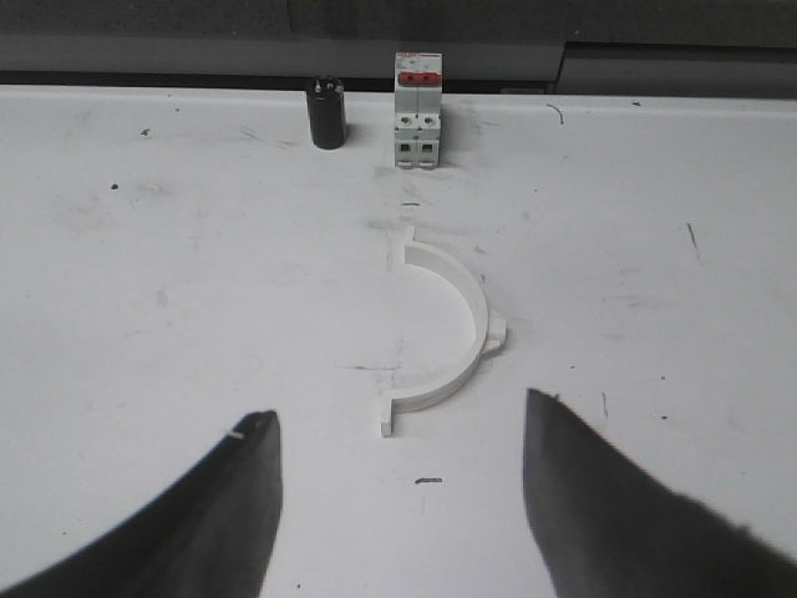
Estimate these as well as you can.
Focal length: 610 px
I need to point straight at the black cylinder. How much left/right, how much up/down?
A. right 0.059 m / up 0.045 m
B. left 0.059 m / up 0.045 m
C. left 0.059 m / down 0.045 m
D. right 0.059 m / down 0.045 m

B. left 0.059 m / up 0.045 m

I need to point straight at the breaker. How much left/right, how much up/down?
A. right 0.012 m / down 0.059 m
B. right 0.012 m / up 0.059 m

B. right 0.012 m / up 0.059 m

remaining end effector advance to the breaker?
A. 0.110 m
B. 0.207 m
C. 0.388 m
D. 0.727 m

C. 0.388 m

